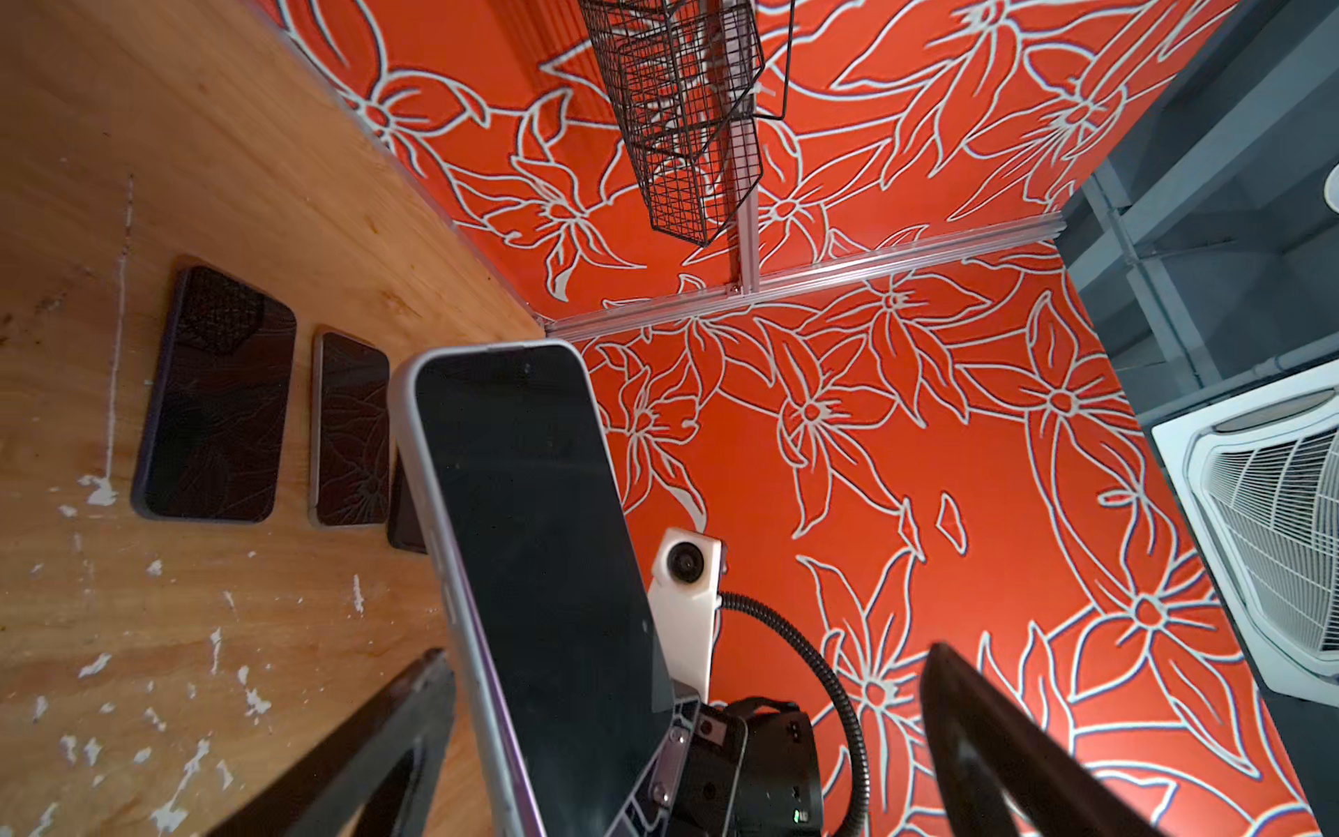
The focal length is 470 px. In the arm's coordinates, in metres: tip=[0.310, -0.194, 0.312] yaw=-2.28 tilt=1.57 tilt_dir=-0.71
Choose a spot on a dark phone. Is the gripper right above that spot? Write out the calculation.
Dark phone: at (206, 475)
Going straight down, the gripper lands: left of the image
Error right in the image ≈ 0.005 m
Error up in the image ≈ 0.173 m
Image right, in the arm's axes = (cos(yaw), sin(yaw)) = (cos(-2.28), sin(-2.28)) = (-0.651, -0.759)
Image up, in the arm's axes = (-sin(yaw), cos(yaw)) = (0.759, -0.651)
Move = error right × image right + error up × image up = 0.005 × (-0.651, -0.759) + 0.173 × (0.759, -0.651) = (0.128, -0.116) m
Goal = tip + move = (0.310, -0.194) + (0.128, -0.116) = (0.438, -0.310) m
Distance to move = √(0.128² + (-0.116)²) = 0.173 m
Lined up (within 0.02 m)? 0.173 ≥ 0.02, so no
